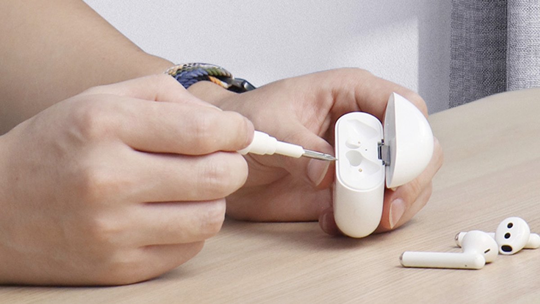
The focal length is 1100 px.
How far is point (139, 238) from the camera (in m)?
0.444
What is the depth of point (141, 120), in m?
0.430
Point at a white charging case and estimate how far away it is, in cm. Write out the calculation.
Pixel: (377, 161)
Edges: (340, 229), (409, 102)
Size in pixels = √((409 - 340)² + (229 - 102)²) = 145 px
Real size ≈ 6.5 cm
Distance = focal length × real size / size in pixels = 1100 × 6.5 / 145 = 49.3 cm
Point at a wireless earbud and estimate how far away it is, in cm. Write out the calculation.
Pixel: (464, 260)
Edges: (402, 264), (497, 247)
Size in pixels = √((497 - 402)² + (264 - 247)²) = 97 px
Real size ≈ 4.0 cm
Distance = focal length × real size / size in pixels = 1100 × 4.0 / 97 = 45.4 cm
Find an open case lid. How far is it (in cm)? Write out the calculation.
Pixel: (405, 141)
Edges: (404, 97), (407, 182)
Size in pixels = √((407 - 404)² + (182 - 97)²) = 85 px
Real size ≈ 3.8 cm
Distance = focal length × real size / size in pixels = 1100 × 3.8 / 85 = 49.2 cm
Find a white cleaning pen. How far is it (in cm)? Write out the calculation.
Pixel: (280, 148)
Edges: (238, 150), (335, 158)
Size in pixels = √((335 - 238)² + (158 - 150)²) = 97 px
Real size ≈ 4.3 cm
Distance = focal length × real size / size in pixels = 1100 × 4.3 / 97 = 48.8 cm
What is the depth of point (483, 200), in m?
0.543
